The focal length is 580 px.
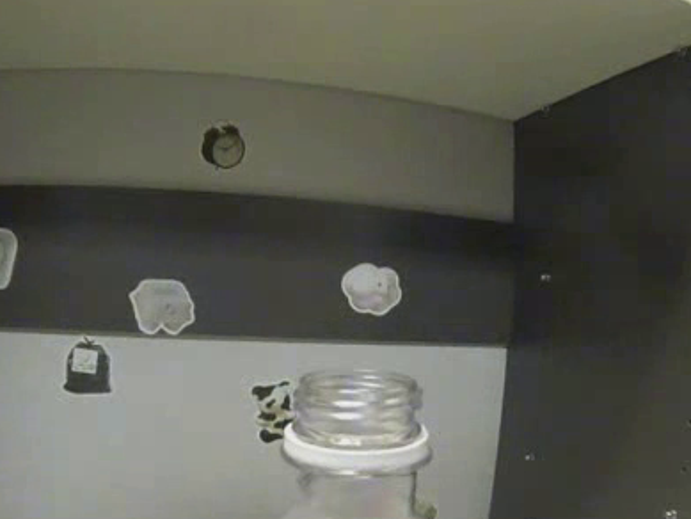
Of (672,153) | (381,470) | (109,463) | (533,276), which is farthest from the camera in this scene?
(533,276)

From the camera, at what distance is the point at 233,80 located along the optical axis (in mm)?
427

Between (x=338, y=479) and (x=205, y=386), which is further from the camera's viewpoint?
(x=205, y=386)

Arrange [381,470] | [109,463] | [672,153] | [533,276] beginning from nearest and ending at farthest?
[381,470]
[672,153]
[109,463]
[533,276]

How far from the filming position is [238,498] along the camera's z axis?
395mm

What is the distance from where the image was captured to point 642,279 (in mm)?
325

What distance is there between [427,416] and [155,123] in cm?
34.0

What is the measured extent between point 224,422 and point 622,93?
39.9 cm

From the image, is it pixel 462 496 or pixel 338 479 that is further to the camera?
pixel 462 496

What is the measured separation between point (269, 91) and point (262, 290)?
17.9 cm

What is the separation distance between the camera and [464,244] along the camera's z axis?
1.516 feet

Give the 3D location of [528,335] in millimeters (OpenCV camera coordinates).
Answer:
(148, 66, 439)

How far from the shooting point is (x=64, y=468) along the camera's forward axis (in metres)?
0.364

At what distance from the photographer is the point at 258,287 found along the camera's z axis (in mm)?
417

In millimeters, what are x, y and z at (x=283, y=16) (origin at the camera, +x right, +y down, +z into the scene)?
(-40, -180, 338)

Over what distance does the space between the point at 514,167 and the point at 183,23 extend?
0.303 m

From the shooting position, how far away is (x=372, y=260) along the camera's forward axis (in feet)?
1.447

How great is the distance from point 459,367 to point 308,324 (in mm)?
133

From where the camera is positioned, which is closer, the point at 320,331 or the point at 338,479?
the point at 338,479

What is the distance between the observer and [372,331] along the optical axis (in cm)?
43.6

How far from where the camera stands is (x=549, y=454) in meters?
0.386

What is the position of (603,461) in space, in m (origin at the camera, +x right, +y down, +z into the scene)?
(0.173, 0.147, 0.328)

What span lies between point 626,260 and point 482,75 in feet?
0.623
